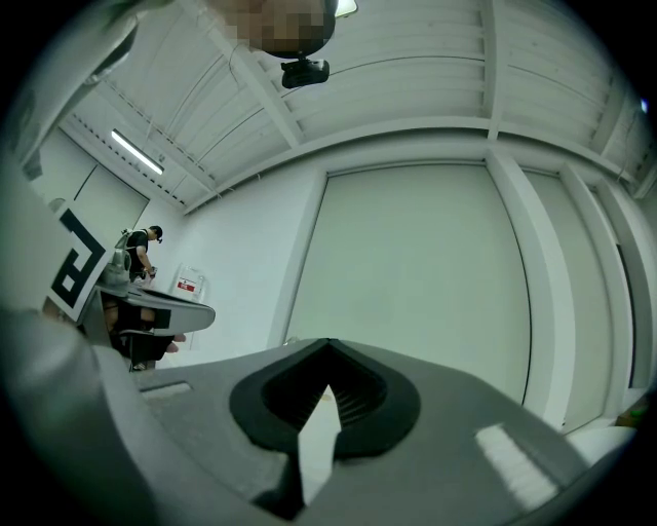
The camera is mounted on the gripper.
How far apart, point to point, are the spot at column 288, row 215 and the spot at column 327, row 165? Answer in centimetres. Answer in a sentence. The straight-line distance between the spot at column 288, row 215 and the spot at column 327, row 165 is 66.6 centimetres.
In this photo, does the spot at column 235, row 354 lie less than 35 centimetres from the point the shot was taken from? nope
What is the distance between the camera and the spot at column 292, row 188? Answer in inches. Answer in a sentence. The spot at column 292, row 188 has a depth from the camera of 53.6 inches.
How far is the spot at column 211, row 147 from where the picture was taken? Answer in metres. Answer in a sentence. The spot at column 211, row 147 lies at roughly 1.517 metres from the camera.
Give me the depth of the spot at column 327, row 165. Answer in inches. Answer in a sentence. Along the camera's viewing axis, the spot at column 327, row 165 is 54.1 inches out.
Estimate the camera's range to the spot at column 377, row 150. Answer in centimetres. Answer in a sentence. Relative to the camera, the spot at column 377, row 150 sits at a depth of 112.7 centimetres.
